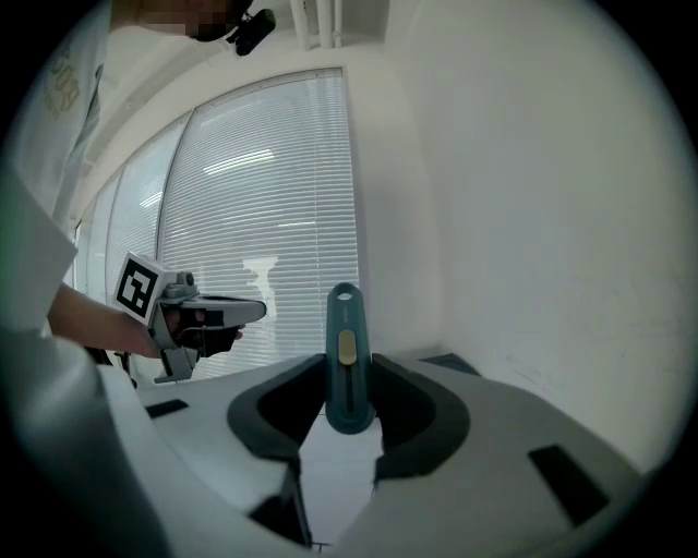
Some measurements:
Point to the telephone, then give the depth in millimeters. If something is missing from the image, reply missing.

missing

Where along the depth axis is the point at (252, 290), counting from the camera? Answer in a sentence.

From the lens, the point at (252, 290) is about 596 mm away.

The point at (236, 251) vs the point at (340, 299): is the first one farther from the camera?

Yes.

